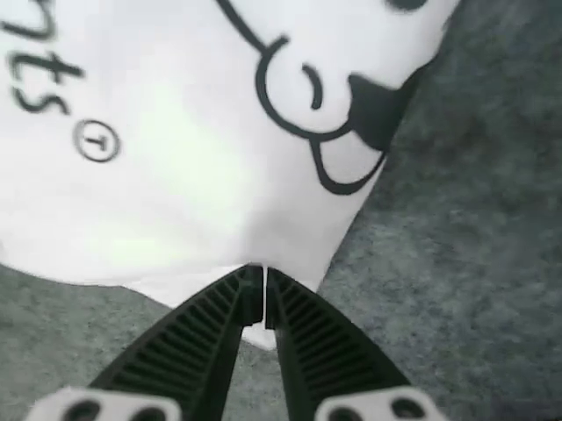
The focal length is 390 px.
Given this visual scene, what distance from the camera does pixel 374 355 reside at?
0.091 m

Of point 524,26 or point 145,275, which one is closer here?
point 524,26

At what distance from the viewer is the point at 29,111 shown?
0.129 metres

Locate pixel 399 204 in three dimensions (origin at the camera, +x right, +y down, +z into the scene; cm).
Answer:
(4.0, -0.2, 14.2)

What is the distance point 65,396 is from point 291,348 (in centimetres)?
4.7

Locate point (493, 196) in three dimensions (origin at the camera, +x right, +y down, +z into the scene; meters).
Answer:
(0.071, -0.005, 0.139)

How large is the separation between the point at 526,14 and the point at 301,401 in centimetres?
11.5

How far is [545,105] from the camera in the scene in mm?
122

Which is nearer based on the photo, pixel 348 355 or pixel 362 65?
pixel 348 355

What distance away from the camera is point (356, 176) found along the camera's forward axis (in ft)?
0.448

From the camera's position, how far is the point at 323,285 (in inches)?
6.45

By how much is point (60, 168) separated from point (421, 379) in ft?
0.593

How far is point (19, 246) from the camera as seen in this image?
0.155 meters

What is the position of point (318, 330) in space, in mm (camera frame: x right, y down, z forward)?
(7, 30, 100)

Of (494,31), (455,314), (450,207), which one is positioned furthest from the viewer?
(455,314)

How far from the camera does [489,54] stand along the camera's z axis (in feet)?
0.377

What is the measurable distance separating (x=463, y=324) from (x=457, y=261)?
0.035 metres

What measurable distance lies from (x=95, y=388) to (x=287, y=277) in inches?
2.42

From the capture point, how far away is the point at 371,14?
0.109 metres

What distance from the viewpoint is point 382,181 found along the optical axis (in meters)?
0.138

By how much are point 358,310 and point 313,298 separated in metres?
0.063

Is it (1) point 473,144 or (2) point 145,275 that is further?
(2) point 145,275

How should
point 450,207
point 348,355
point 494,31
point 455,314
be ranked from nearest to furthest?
point 348,355 → point 494,31 → point 450,207 → point 455,314
